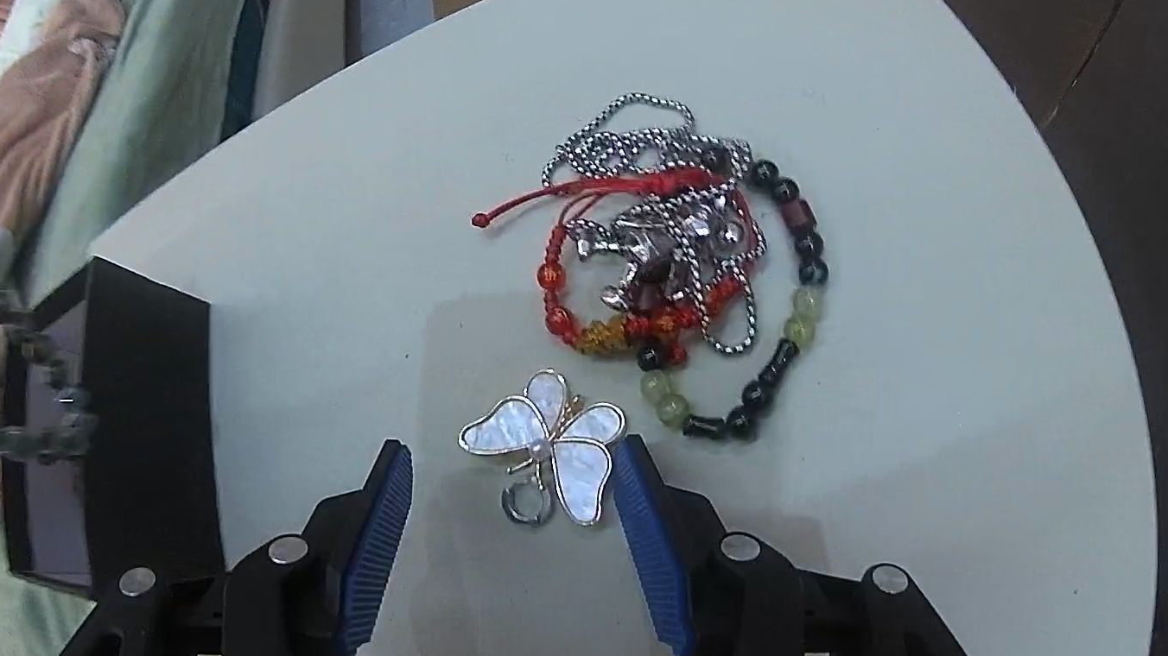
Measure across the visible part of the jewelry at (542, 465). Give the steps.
Real span ≈ 3.8 cm
Opposite edges: (501, 497), (618, 408)
Span in the image = √((618 - 501)² + (497 - 408)²) = 147 px
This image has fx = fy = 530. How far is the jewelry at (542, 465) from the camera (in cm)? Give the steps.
Depth = focal length × real span / span in the image = 530 × 3.8 / 147 = 13.7 cm
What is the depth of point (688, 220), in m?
0.128
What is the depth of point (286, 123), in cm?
20.7
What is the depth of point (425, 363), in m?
0.151
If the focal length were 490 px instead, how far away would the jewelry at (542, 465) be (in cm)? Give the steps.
Depth = focal length × real span / span in the image = 490 × 3.8 / 147 = 12.7 cm
